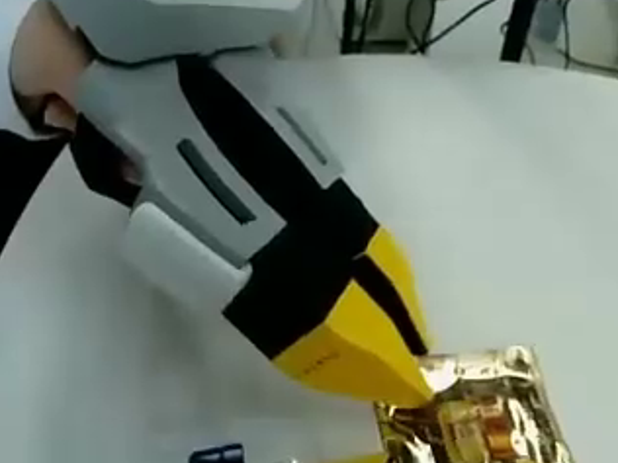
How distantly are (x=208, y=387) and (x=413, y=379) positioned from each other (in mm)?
78

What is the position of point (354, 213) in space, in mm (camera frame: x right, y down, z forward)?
(15, -6, 139)

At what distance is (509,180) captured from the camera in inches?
8.95

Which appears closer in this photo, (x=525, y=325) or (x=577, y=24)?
(x=525, y=325)

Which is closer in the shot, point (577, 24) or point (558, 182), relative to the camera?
point (558, 182)

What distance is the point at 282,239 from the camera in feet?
0.341

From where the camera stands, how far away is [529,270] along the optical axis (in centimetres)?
17.2

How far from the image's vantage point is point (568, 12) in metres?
2.579

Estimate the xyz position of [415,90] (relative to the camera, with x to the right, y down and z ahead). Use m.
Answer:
(0.084, -0.122, 0.332)

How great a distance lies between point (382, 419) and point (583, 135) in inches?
11.34

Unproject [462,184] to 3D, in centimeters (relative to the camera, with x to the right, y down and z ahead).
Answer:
(8.7, -2.8, 22.6)

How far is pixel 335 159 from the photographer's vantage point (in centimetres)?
15.0

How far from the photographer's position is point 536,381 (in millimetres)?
129

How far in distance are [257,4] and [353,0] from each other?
1473 millimetres

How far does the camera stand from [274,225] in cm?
10.4

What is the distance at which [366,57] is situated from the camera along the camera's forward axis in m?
0.401

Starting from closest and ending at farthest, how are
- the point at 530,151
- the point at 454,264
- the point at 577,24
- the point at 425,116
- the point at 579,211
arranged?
1. the point at 454,264
2. the point at 579,211
3. the point at 530,151
4. the point at 425,116
5. the point at 577,24

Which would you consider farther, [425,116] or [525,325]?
[425,116]

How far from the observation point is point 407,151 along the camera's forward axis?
0.254 meters

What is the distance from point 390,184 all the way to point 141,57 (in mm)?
163

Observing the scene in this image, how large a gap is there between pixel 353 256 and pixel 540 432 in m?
0.089

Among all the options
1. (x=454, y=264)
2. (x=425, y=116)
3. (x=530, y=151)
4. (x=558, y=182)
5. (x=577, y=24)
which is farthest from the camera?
(x=577, y=24)

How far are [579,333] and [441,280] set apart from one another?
0.066m
